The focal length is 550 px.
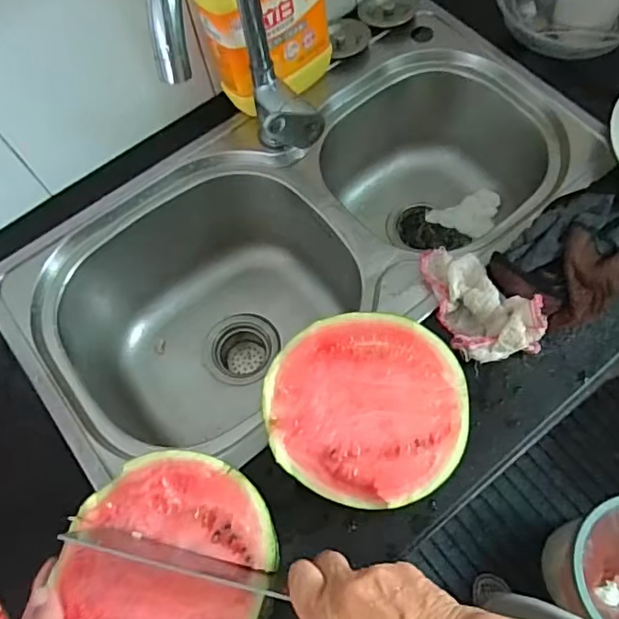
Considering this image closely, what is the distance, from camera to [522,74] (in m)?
0.71

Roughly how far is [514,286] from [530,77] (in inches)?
12.70

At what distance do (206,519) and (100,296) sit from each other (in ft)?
1.29

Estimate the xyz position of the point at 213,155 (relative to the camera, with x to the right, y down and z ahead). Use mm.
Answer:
(-120, -194, 698)

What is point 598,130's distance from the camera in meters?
0.69

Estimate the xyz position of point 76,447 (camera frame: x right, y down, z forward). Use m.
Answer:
(-0.235, 0.140, 0.563)

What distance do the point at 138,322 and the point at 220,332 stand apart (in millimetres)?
117

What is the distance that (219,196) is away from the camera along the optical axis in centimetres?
78.6

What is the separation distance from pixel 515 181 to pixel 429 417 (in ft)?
1.55

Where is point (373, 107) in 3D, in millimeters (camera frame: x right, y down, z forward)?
(100, -312, 848)

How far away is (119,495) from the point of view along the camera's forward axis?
46.3 cm

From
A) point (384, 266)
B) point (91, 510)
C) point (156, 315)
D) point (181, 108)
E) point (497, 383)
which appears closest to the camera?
point (91, 510)

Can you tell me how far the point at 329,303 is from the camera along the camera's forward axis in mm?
822

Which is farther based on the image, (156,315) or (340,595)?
(156,315)

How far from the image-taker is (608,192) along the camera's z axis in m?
0.62

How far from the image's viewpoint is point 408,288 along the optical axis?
609 mm

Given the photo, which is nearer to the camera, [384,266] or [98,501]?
[98,501]

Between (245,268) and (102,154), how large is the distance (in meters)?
0.25

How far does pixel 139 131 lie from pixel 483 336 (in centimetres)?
51.0

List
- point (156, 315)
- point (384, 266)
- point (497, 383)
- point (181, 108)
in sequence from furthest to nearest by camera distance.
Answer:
point (156, 315) → point (181, 108) → point (384, 266) → point (497, 383)

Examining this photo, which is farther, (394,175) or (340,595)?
(394,175)

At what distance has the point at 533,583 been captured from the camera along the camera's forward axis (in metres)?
1.13

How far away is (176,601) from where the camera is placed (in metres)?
0.41
